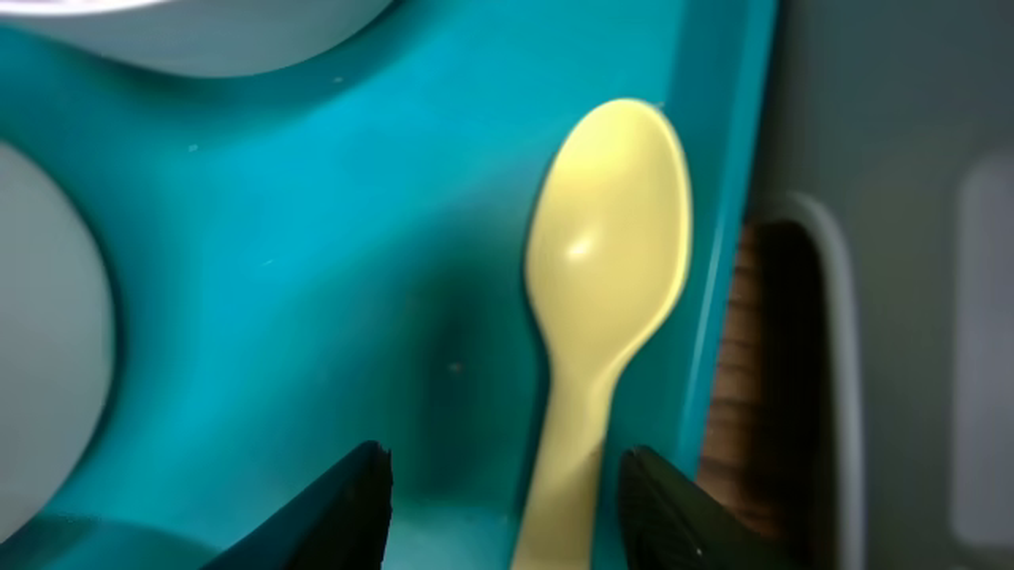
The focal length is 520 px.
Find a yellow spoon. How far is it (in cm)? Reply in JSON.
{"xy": [610, 238], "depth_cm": 10.8}
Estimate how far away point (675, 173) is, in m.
0.107
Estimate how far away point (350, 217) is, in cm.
11.8
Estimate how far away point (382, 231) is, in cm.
11.8
